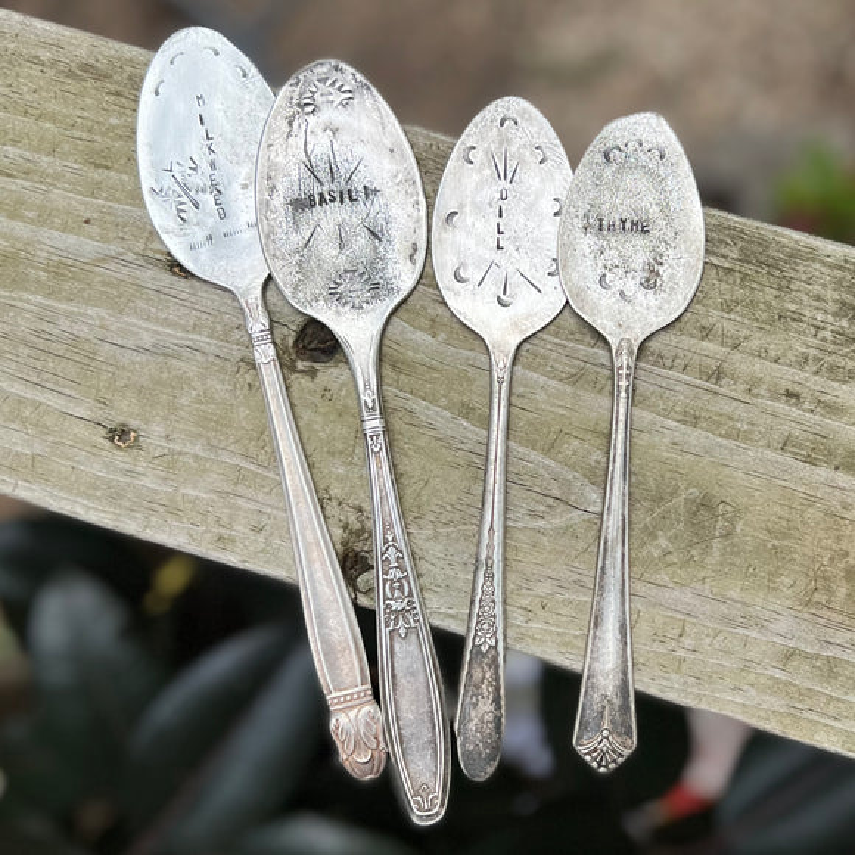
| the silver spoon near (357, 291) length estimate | 16.7 centimetres |
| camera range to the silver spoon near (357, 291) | 31.1 centimetres |
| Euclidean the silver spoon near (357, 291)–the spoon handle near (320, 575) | 6.3 centimetres |
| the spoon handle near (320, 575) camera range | 30.0 centimetres |
